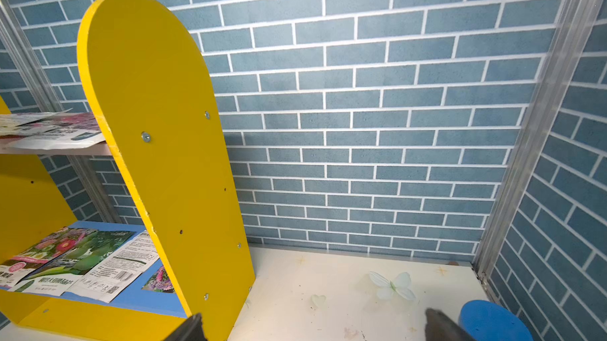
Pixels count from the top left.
from the fingertips, is the blue-lidded jar at pixel <494, 328> under 49 cm away Answer: Yes.
